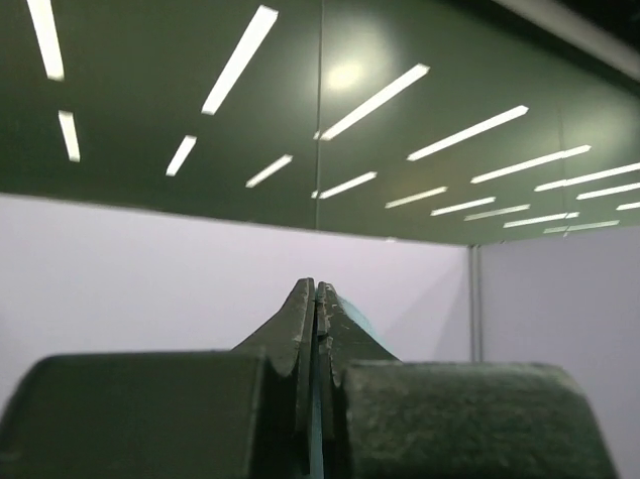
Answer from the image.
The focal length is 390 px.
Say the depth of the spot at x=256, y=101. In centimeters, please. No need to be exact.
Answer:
138 centimeters
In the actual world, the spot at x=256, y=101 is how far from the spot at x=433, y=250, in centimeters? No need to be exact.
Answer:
81 centimeters
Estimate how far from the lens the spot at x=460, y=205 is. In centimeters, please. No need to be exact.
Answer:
212 centimeters
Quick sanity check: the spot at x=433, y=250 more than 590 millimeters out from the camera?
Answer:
yes
